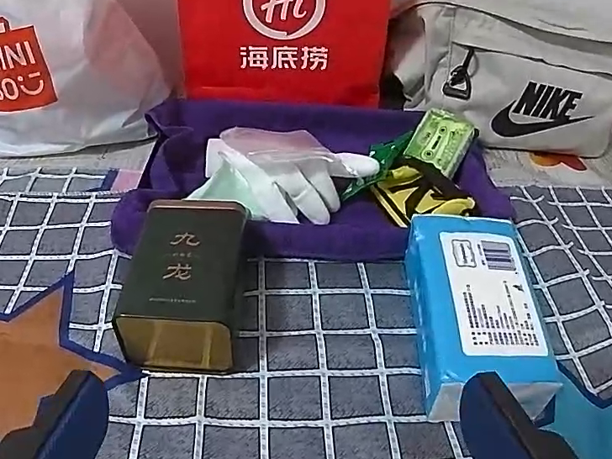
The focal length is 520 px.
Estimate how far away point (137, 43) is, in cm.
51.6
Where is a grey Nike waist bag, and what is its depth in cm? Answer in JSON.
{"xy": [524, 71], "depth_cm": 53.3}
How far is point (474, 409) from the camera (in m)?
0.11
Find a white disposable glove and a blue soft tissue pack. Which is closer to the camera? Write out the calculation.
White disposable glove: pixel (276, 174), depth ≈ 45.3 cm
Blue soft tissue pack: pixel (477, 318), depth ≈ 33.0 cm
Compare the depths: 33.0 < 45.3
Closer to the camera: blue soft tissue pack
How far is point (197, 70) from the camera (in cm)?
55.9
